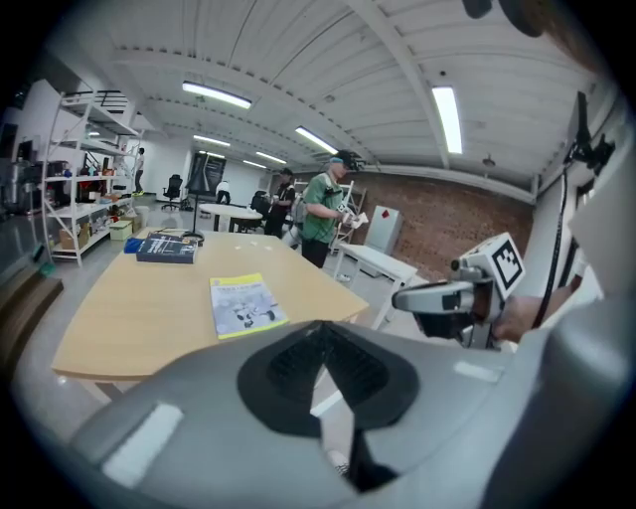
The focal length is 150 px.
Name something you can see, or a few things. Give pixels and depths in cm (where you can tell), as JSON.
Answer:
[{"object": "blue book", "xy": [166, 248]}, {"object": "yellow-edged book", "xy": [245, 303], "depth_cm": 39.6}]

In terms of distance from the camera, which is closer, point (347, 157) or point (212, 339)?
point (212, 339)

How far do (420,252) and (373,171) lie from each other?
231.7 cm

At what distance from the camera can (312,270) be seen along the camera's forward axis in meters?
0.809

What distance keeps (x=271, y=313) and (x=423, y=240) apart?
132.26 inches

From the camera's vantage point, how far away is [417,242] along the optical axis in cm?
287.4

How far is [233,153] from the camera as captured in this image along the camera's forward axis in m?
4.770

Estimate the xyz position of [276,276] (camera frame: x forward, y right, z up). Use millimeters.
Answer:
(642, -187, -123)

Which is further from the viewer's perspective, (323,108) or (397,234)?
(397,234)

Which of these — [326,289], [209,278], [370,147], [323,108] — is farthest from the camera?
[370,147]

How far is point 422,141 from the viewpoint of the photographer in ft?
6.708

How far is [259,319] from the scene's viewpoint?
0.360 meters

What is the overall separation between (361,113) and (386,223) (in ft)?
6.733

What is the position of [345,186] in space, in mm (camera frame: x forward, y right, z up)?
(3646, 669, 1602)

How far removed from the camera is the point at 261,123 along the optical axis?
9.823 feet

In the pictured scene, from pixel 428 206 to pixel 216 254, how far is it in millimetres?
3617

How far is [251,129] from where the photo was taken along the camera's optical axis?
3.314 meters

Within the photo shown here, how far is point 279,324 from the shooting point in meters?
0.363
